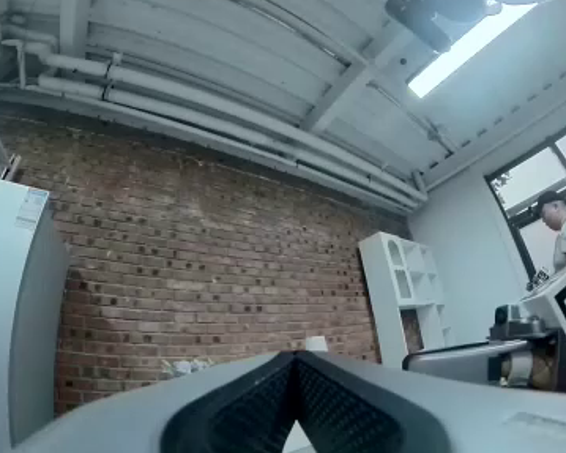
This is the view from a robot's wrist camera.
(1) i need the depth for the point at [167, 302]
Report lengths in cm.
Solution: 116.5 centimetres
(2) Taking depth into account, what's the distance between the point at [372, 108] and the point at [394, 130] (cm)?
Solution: 41.5 centimetres
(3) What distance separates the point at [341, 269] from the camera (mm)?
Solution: 1984 millimetres
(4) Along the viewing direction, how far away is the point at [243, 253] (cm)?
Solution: 155.2 centimetres
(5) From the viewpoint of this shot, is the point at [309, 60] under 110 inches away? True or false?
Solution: true
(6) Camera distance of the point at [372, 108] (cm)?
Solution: 199.8 centimetres
